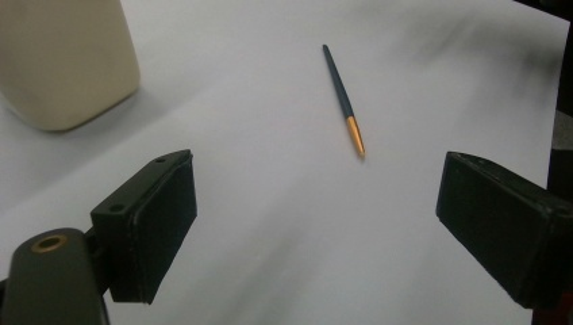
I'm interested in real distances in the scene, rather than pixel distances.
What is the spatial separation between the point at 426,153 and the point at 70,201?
251mm

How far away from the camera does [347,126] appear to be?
242 mm

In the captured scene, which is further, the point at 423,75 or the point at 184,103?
the point at 423,75

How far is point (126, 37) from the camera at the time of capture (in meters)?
0.194

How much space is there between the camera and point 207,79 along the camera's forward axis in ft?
0.836

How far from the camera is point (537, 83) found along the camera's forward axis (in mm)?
318

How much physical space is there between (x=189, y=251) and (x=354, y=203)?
10.8 centimetres

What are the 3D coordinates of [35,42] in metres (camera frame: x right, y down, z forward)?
(-0.130, -0.062, 0.151)

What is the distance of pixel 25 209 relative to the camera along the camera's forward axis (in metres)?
0.167

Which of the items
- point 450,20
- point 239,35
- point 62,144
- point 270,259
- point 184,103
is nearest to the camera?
point 270,259

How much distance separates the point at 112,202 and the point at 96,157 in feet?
0.502

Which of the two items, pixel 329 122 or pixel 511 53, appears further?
pixel 511 53

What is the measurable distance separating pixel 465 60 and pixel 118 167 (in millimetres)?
362

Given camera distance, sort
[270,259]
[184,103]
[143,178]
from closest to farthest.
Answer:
[143,178] → [270,259] → [184,103]

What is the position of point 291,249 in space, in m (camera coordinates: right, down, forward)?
(0.003, 0.051, 0.173)

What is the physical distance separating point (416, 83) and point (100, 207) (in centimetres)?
29.8

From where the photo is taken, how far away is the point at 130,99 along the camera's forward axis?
22.9 cm

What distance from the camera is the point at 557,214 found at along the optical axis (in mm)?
61

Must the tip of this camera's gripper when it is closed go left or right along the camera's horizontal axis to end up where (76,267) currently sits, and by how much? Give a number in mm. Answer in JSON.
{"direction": "left", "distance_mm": 50}

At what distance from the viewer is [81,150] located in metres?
0.195

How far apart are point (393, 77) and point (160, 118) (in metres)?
0.221

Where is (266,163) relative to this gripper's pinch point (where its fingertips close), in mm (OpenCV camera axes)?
(-24, -2, 97)

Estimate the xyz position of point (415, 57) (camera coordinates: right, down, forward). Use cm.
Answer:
(14.1, -11.5, 32.0)

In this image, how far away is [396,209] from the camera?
0.657 feet

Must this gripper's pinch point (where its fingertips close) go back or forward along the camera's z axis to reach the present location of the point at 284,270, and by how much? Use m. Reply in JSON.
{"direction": "forward", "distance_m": 0.054}

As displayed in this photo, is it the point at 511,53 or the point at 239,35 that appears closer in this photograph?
the point at 239,35

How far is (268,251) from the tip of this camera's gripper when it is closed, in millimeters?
80
